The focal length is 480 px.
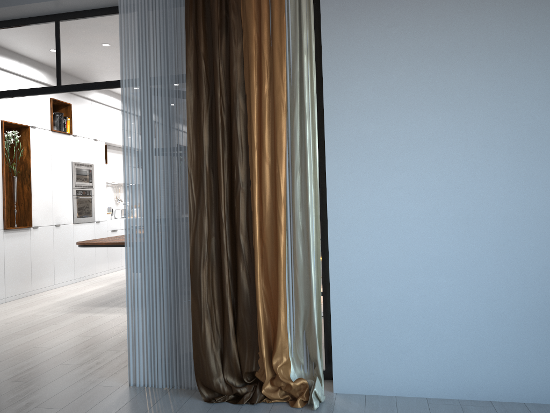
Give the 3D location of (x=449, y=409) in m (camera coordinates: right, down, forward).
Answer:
(0.99, 1.22, 2.70)

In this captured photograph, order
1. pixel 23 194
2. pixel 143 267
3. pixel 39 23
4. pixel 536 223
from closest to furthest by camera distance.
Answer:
pixel 536 223 → pixel 143 267 → pixel 39 23 → pixel 23 194

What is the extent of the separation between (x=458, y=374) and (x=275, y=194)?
1.53m

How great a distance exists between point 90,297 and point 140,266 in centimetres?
364

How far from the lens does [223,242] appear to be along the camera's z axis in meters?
2.96

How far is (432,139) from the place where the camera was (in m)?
2.88

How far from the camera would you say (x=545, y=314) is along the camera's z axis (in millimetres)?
2741

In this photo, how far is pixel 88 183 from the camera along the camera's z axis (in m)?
8.10

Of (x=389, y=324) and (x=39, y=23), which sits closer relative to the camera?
(x=389, y=324)

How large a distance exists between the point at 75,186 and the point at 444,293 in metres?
7.15

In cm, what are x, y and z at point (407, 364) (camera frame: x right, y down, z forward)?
(81, 104, 290)

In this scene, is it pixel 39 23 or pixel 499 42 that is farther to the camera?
pixel 39 23

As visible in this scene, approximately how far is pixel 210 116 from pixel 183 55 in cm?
49

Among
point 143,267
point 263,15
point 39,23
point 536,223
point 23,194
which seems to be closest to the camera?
point 536,223

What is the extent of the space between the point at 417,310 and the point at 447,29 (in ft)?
5.57

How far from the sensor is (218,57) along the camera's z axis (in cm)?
301

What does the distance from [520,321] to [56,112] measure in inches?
289

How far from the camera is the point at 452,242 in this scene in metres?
2.85

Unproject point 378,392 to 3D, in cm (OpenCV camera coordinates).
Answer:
(64, 122, 293)

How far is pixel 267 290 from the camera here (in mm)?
2984

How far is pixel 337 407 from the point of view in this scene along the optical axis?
2781 millimetres

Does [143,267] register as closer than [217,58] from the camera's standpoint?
No

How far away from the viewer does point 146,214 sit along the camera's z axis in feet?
10.6
